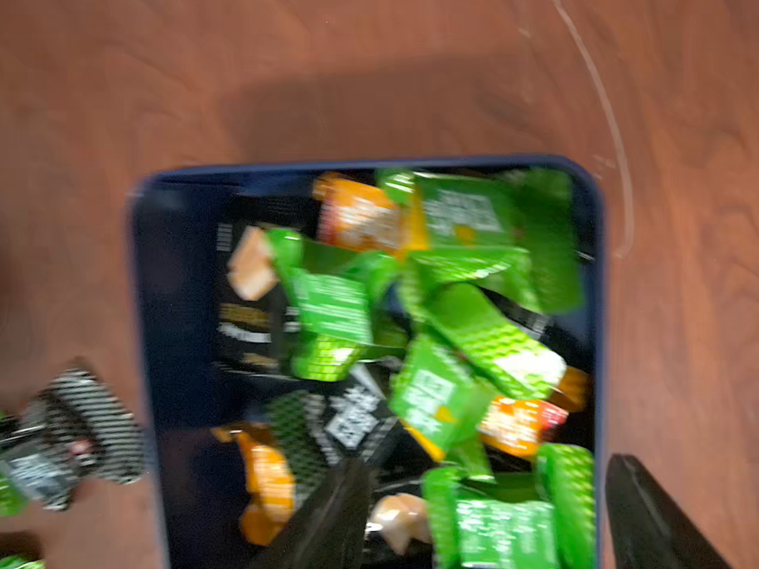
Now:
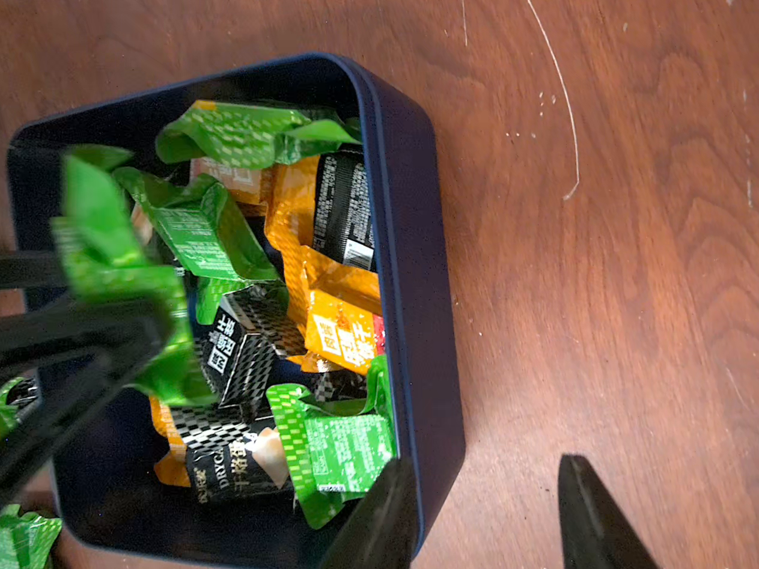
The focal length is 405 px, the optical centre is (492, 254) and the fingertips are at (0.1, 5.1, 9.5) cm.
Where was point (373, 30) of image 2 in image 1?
[430, 76]
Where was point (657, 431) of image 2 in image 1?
[685, 465]
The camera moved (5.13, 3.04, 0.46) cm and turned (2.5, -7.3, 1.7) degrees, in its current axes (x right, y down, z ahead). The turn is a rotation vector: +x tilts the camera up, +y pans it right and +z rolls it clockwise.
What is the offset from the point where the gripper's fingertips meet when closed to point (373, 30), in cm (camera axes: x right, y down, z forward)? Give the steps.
Match in image 1: (430, 76)
Lens distortion: small
Without the rotation = (430, 76) rotated by (-2.5, 7.3, -1.7) degrees = (478, 100)
Shift in x = 478 - 373 = 105 px
Pixels from centre = 478 - 492 = -14 px
Depth = (focal length * move right - pixels from centre * move ahead) / shift = (405 * 5.13 - (-14) * 0.46) / 105 = (2077.65 - (-6.44)) / 105 = 2084.09 / 105 = 19.8 cm
Right of the camera: about -5.8 cm
Down from the camera: about -10.1 cm
From the fingertips = (right, down, depth) - fingertips = (-5.8, -10.1, 19.8) - (0.1, 5.1, 9.5) = (-5.9, -15.2, 10.3) cm
Would closing now pinch that exact spot? no
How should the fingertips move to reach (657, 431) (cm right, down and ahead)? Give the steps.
Match in image 1: (685, 465)
Lens distortion: small
Without the rotation = (685, 465) rotated by (-2.5, 7.3, -1.7) degrees = (766, 498)
Shift in x = 766 - 657 = 109 px
Pixels from centre = 766 - 492 = 274 px
Depth = (focal length * move right - pixels from centre * move ahead) / shift = (405 * 5.13 - 274 * 0.46) / 109 = (2077.65 - 126.04) / 109 = 1951.61 / 109 = 17.9 cm
Right of the camera: about 7.3 cm
Down from the camera: about 7.3 cm
From the fingertips = (right, down, depth) - fingertips = (7.3, 7.3, 17.9) - (0.1, 5.1, 9.5) = (7.2, 2.2, 8.4) cm
Would closing now pinch that exact spot? no
